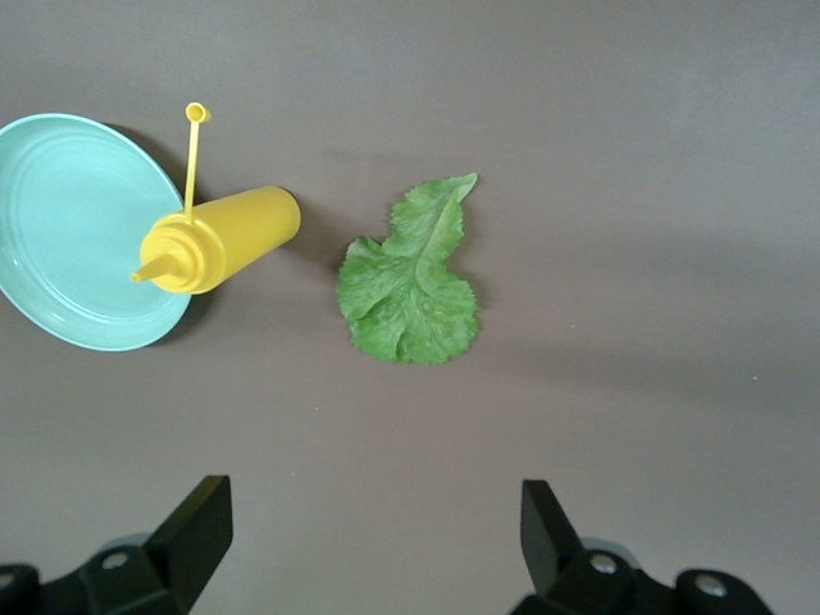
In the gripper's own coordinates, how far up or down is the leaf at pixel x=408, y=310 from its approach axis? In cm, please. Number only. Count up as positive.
3.0
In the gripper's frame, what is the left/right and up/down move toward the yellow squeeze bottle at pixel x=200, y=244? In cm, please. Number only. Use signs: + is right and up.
-10.4, 8.3
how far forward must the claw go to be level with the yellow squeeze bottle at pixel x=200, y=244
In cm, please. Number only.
11.7
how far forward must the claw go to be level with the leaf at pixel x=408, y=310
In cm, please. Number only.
25.5
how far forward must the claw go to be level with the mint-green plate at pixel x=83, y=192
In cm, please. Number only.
27.1
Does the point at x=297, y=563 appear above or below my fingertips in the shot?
below
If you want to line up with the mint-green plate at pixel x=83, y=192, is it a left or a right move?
left
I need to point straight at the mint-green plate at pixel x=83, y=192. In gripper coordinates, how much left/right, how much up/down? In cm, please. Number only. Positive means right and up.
-26.5, 12.8
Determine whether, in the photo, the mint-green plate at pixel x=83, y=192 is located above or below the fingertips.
above
